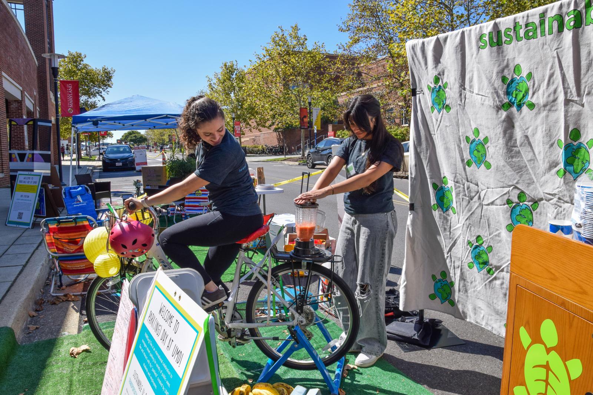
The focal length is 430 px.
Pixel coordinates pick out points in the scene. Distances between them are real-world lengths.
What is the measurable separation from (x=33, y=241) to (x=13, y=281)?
2520 mm

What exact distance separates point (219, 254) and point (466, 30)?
239cm

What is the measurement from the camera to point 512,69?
2.79 meters

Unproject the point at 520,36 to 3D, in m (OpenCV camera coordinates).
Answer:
(1.40, -1.01, 2.71)

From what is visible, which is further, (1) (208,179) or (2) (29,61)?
(2) (29,61)

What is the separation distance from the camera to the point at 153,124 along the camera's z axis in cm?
1630

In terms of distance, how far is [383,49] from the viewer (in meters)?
21.5

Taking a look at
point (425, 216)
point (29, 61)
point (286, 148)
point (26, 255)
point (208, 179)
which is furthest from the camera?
point (286, 148)

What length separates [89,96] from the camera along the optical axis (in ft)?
143

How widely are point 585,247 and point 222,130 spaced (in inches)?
86.8

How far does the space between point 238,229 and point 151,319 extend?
1298mm

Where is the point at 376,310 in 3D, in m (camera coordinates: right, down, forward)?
(0.61, 0.86, 3.31)

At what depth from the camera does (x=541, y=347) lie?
1.77 m

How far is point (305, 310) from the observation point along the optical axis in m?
3.16

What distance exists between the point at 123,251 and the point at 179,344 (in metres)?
1.69

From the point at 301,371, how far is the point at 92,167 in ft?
106

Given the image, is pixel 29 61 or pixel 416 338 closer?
pixel 416 338

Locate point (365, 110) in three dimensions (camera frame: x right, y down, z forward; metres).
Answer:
(0.48, -0.61, 3.03)

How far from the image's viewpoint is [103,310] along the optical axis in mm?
4242

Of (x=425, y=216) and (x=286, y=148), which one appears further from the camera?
(x=286, y=148)

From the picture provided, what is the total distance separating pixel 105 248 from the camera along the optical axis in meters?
3.97

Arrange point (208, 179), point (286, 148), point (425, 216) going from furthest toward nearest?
point (286, 148), point (425, 216), point (208, 179)

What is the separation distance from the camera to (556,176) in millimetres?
2631
